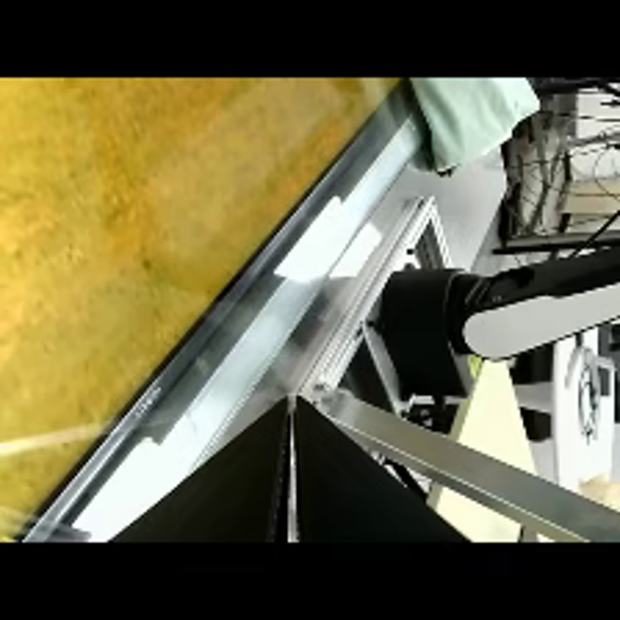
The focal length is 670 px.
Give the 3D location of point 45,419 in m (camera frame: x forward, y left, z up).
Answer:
(0.394, 0.144, -0.058)

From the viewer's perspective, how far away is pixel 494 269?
12.310 feet

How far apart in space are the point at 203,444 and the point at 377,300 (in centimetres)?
27.5

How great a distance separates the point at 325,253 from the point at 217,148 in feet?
0.544

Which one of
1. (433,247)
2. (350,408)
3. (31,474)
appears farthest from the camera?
(433,247)

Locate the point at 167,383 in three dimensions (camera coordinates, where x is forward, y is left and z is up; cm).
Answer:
(48.1, 8.8, -4.5)

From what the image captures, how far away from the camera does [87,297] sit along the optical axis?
41.6 centimetres

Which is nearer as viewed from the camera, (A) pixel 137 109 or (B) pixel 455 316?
(A) pixel 137 109

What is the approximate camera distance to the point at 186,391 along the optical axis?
49.2cm

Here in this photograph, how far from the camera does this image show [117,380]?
1.444 ft

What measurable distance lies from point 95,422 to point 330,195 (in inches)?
13.54

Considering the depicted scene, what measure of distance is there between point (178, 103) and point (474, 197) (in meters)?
0.646

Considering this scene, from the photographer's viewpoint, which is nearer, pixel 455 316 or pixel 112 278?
pixel 112 278

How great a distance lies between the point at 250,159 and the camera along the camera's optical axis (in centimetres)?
55.2

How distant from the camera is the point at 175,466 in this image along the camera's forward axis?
0.468 metres

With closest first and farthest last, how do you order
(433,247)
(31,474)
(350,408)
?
(31,474), (350,408), (433,247)

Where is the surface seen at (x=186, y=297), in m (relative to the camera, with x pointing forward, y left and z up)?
(0.495, 0.076, 0.017)

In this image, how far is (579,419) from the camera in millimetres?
1686

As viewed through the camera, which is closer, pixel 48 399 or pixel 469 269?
pixel 48 399

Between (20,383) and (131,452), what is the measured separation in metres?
0.100

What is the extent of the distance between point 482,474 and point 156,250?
0.275 meters

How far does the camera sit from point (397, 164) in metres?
0.769

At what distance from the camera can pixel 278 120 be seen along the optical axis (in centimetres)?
58.2
